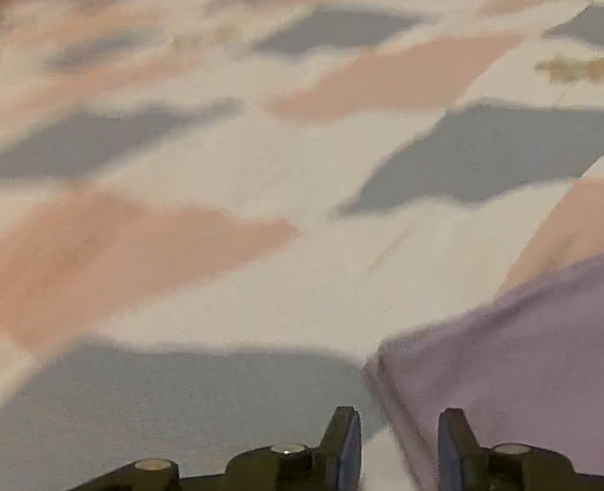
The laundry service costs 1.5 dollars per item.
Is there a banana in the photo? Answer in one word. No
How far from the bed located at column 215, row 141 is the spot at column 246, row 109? 5.4 centimeters.
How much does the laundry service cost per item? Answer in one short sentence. The laundry service costs 1.5 dollars per item.
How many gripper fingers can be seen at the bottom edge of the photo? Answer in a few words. Two gripper fingers
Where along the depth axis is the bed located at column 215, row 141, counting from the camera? 39.2 centimeters.
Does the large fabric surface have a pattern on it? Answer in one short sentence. Yes, the large fabric surface is patterned.
